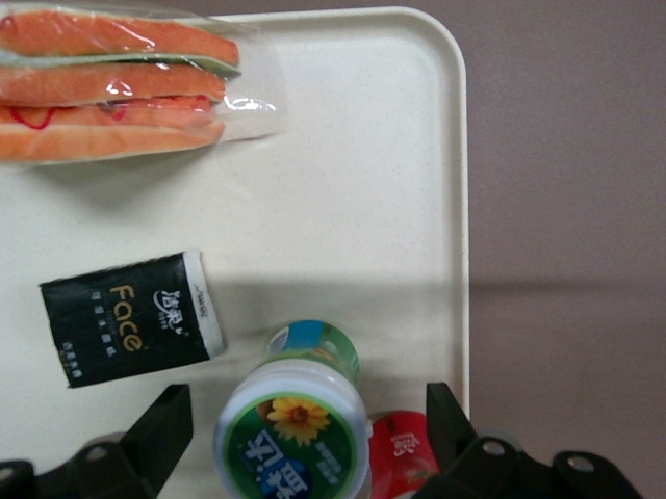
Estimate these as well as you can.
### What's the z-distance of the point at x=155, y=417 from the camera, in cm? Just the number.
11.6

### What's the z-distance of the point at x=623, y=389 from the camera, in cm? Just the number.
21.9

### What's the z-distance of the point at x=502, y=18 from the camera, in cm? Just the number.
20.3

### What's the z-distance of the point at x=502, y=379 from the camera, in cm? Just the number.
22.0

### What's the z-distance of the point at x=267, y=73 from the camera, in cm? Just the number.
20.5

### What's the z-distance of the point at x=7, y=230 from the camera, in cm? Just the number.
21.6

